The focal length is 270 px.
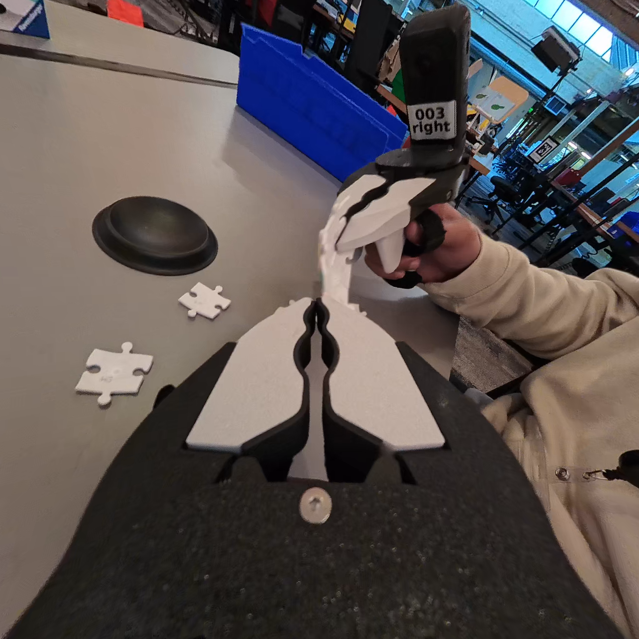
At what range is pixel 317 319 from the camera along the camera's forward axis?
0.12 metres

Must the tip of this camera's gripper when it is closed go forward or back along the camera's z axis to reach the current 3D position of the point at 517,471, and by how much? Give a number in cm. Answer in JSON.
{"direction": "back", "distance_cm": 8.5}

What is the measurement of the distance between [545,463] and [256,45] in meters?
0.66

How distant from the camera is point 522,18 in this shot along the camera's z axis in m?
4.72

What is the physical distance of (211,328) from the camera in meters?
0.20

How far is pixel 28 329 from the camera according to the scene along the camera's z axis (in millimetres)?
150

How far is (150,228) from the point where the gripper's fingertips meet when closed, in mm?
164

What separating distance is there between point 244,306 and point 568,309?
0.36m

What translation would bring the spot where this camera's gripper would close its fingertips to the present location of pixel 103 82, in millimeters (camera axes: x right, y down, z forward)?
(-265, -282, 187)

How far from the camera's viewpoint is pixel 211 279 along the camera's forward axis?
0.23 m

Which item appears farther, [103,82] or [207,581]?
[103,82]

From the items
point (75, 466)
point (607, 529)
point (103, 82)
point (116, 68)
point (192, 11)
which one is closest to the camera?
point (75, 466)

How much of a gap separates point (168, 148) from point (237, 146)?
0.11 metres

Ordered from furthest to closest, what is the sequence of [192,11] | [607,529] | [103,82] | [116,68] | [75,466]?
[192,11] > [116,68] > [103,82] > [607,529] > [75,466]

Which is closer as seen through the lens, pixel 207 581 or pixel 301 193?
pixel 207 581

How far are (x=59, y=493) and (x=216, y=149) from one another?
389 mm

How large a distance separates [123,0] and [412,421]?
7.113 ft

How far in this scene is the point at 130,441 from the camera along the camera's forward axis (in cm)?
6.4

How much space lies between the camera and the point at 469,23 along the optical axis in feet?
0.57

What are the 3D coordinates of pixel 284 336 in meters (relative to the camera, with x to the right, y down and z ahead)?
(-0.013, 0.006, 0.098)

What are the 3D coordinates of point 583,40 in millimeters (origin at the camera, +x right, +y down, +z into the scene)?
(4634, -4891, 4699)

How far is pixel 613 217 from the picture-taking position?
2643 millimetres

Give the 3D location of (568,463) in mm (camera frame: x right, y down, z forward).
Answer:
(242, 140, 261)

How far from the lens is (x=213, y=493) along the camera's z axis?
5.1 cm

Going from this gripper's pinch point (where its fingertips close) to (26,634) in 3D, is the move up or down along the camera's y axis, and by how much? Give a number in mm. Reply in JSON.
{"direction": "down", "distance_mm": 55}

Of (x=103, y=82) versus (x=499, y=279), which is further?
(x=103, y=82)

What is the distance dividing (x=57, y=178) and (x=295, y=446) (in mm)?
293
